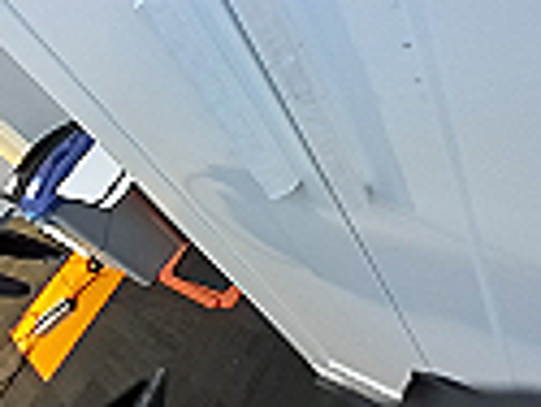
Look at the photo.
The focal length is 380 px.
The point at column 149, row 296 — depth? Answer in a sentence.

The estimated depth of the point at column 149, row 296 from the camera is 160.5 centimeters.

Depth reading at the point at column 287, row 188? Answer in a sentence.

The distance between the lens and the point at column 287, row 188 is 35.0 centimeters.

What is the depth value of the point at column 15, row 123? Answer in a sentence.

The camera's distance to the point at column 15, row 123 comes out to 156.2 centimeters.

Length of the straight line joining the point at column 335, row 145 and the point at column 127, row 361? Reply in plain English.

Straight-line distance, the point at column 335, row 145 to the point at column 127, row 361: 146.2 centimeters.

